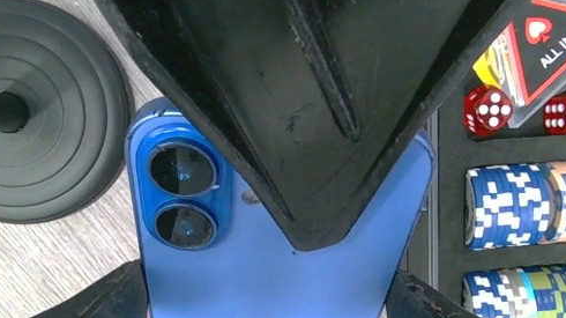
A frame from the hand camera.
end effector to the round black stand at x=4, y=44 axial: 133mm.
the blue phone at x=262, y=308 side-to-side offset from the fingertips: Left 1mm.
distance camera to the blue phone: 144mm.
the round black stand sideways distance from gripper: Left 128mm.
